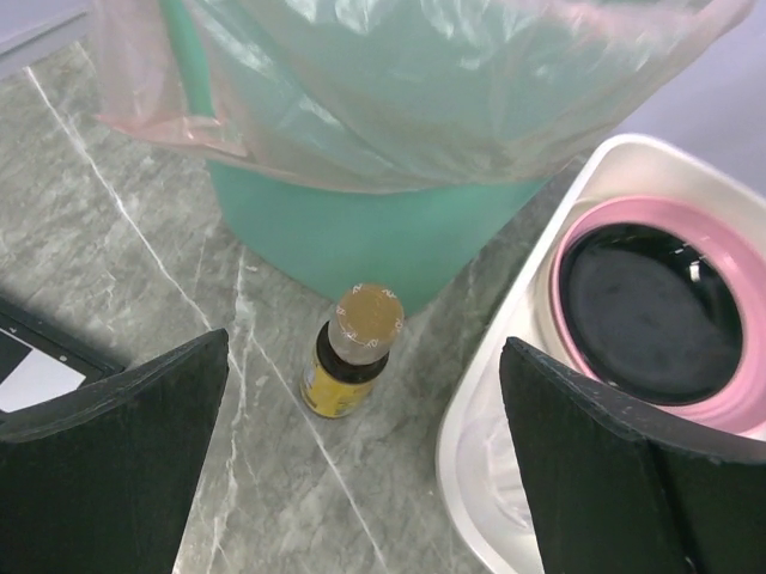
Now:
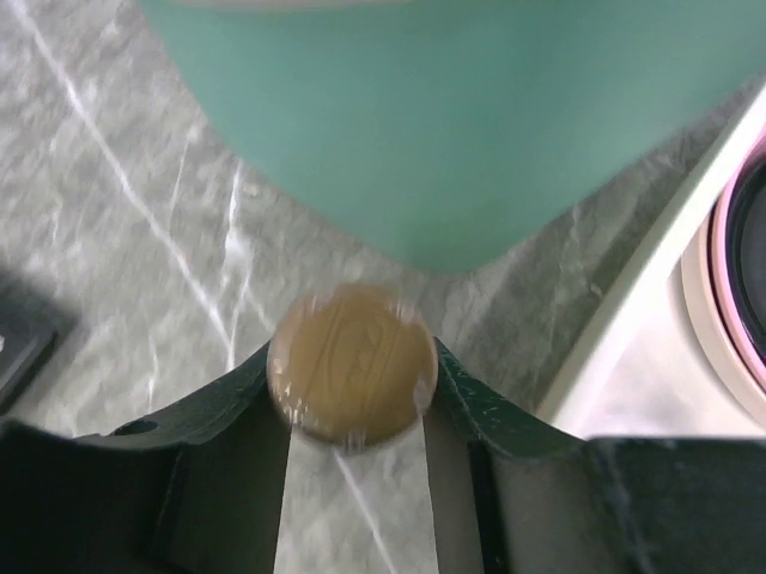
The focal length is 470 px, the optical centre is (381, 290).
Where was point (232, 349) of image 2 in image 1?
[244, 378]
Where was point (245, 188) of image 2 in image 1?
[248, 266]
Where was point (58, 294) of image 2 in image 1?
[113, 344]
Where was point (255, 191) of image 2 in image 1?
[255, 269]
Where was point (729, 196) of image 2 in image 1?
[559, 261]
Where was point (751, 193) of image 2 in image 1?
[571, 262]
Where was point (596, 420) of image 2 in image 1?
[494, 412]
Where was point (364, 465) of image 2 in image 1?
[340, 453]
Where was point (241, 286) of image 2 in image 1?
[248, 334]
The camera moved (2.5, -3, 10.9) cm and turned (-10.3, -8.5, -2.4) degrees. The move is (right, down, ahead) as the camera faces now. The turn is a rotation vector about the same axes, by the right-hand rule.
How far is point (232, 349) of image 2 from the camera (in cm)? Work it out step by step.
In image 1: (244, 378)
Lens distortion: small
With the camera's turn undone = (244, 378) rotated by (10.3, 8.5, 2.4) degrees = (317, 287)
Disparity in x = 317 - 232 = 85 px
Pixels from centre = 317 - 381 = -64 px
Depth = (focal length · move right - pixels from centre · move ahead) / disparity = (470 · 2.5 - (-64) · 10.9) / 85 = (1175 - (-697.6)) / 85 = 1872.6 / 85 = 22.0 cm
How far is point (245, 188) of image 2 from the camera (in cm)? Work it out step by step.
In image 1: (248, 266)
Lens distortion: small
With the camera's turn undone = (248, 266) rotated by (10.3, 8.5, 2.4) degrees = (321, 177)
Disparity in x = 321 - 245 = 76 px
Pixels from centre = 321 - 381 = -60 px
Depth = (focal length · move right - pixels from centre · move ahead) / disparity = (470 · 2.5 - (-60) · 10.9) / 76 = (1175 - (-654)) / 76 = 1829 / 76 = 24.1 cm
